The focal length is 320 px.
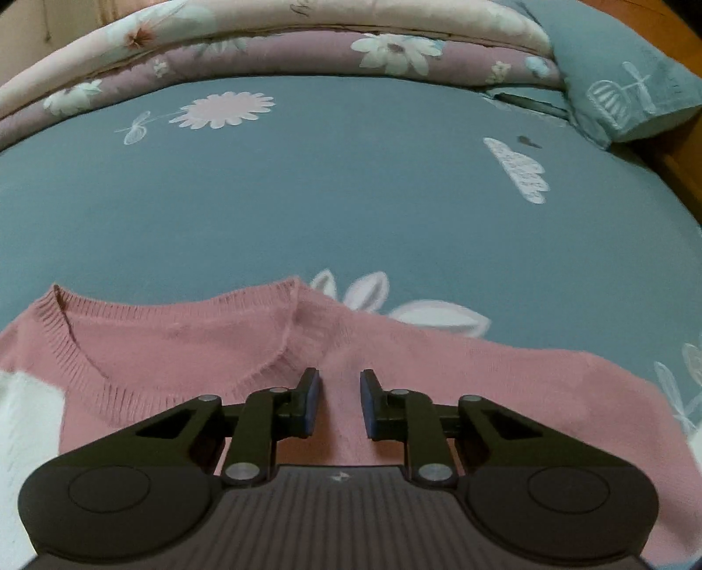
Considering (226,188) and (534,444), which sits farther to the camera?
(226,188)

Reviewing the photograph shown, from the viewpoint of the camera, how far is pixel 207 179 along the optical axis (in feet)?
0.869

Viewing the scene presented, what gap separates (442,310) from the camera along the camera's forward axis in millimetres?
187

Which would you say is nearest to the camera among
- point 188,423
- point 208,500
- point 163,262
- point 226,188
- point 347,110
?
point 208,500

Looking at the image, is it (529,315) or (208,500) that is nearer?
(208,500)

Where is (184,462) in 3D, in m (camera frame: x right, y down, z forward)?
(-0.032, 0.033, 0.056)

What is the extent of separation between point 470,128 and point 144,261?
40.5 centimetres

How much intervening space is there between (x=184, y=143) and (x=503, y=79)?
58.3 cm

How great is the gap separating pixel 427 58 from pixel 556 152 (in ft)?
0.958

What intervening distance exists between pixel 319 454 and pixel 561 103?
75.2 centimetres

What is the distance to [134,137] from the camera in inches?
13.21

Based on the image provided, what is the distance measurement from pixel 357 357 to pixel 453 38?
64.7cm

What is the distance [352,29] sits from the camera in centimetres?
44.7

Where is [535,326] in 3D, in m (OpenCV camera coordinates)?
(0.126, 0.017, 0.184)

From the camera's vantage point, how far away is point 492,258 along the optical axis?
8.56 inches

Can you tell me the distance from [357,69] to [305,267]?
48.1cm

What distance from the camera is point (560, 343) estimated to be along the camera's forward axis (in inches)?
6.96

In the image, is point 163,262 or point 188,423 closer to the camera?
point 188,423

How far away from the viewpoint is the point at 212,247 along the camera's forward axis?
0.700 feet

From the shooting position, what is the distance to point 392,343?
14.7 cm

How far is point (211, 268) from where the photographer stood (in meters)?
0.201

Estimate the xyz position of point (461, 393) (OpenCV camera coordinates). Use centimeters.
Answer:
(5.3, 4.1, 13.2)

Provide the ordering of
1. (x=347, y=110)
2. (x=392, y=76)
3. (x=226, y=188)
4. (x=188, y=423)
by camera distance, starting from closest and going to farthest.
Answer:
(x=188, y=423) < (x=226, y=188) < (x=347, y=110) < (x=392, y=76)
